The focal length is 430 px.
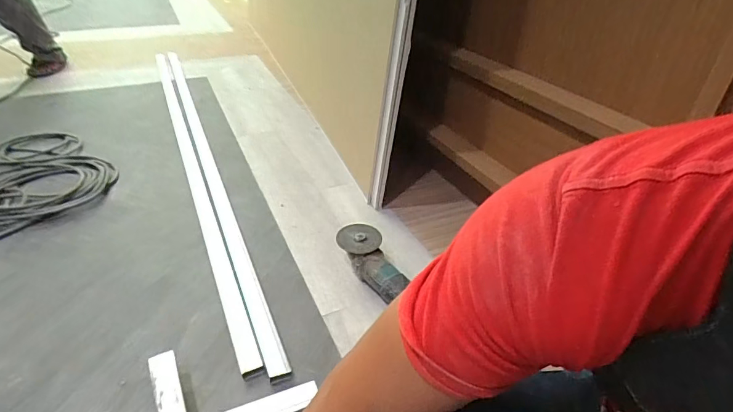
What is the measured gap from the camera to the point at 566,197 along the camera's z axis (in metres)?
0.22

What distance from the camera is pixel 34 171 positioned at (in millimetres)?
1359

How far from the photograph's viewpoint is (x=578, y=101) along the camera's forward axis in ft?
3.03

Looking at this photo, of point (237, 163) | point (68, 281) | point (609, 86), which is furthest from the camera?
point (237, 163)

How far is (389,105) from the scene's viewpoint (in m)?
1.13

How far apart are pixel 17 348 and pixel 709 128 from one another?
3.509 feet

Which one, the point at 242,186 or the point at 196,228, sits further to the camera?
the point at 242,186

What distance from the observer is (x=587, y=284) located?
0.22 metres

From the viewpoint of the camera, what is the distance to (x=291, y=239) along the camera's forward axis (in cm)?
109.9

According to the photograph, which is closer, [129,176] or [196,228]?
[196,228]

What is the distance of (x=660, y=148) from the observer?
21.1 centimetres

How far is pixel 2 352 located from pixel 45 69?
6.571ft

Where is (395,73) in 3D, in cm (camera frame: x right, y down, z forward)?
(7.1, -31.9, 103.5)

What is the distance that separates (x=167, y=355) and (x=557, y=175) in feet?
2.34

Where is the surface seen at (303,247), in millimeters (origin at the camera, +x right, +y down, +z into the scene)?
(-158, 103, 1073)

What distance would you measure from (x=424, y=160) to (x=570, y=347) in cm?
115.7

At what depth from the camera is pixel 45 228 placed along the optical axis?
110.9 centimetres

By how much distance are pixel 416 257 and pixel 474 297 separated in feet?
2.65

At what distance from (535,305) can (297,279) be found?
77.9 cm

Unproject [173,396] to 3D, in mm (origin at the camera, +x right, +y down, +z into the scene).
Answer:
(-302, 299, 668)

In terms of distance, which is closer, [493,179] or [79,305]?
[79,305]

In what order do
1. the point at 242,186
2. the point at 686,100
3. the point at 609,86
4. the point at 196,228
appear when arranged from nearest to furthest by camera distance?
the point at 686,100 → the point at 609,86 → the point at 196,228 → the point at 242,186

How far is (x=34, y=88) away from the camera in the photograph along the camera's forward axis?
7.140 ft
